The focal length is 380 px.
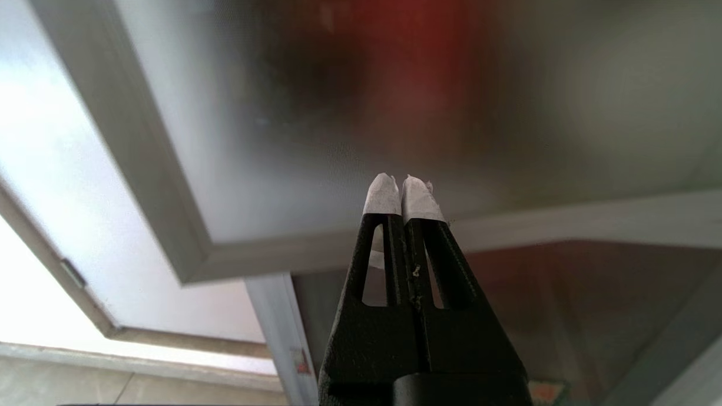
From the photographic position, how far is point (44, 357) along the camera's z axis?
1263 mm

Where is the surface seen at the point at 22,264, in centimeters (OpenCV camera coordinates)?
(-84.3, 15.4, 96.0)

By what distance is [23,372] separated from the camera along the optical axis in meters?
1.26

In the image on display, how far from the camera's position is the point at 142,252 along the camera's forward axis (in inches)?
35.16

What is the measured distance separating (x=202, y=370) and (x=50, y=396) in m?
0.49

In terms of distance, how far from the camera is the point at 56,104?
0.67 meters

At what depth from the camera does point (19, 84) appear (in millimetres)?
657

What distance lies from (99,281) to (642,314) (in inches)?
45.87

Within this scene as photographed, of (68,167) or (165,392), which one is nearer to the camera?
(68,167)

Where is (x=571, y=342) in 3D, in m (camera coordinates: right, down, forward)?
(0.275, 0.182, 0.494)

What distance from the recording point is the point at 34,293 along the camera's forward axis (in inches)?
40.78

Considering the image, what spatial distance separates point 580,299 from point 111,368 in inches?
54.90

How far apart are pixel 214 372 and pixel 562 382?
0.98 metres

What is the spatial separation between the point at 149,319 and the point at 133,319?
6.0cm

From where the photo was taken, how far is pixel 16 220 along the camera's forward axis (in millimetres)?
869

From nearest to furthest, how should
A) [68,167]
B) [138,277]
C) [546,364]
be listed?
1. [546,364]
2. [68,167]
3. [138,277]

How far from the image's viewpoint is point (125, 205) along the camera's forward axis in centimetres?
79.9

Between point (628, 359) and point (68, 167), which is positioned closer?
point (628, 359)

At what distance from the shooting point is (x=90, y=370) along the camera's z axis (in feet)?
4.10

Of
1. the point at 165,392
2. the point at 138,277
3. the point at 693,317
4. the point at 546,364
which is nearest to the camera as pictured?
the point at 693,317

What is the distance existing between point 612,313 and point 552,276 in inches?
3.88

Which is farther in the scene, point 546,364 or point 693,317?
point 546,364

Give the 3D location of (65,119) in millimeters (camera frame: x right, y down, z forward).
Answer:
(-527, -149, 685)
